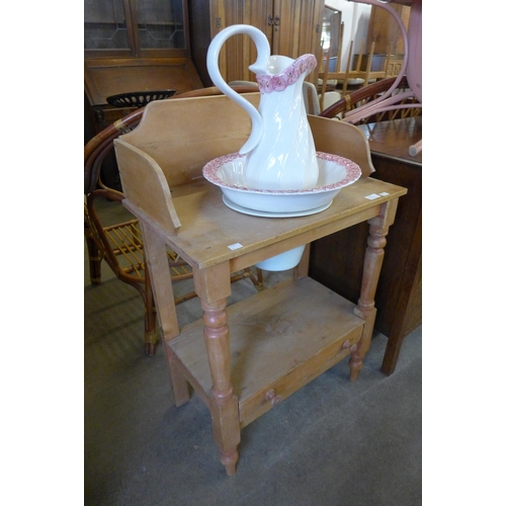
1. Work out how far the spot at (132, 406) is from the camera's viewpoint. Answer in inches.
57.7 inches
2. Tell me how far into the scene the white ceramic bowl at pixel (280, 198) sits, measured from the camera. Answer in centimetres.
97.6 centimetres
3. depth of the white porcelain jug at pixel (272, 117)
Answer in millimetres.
997 millimetres
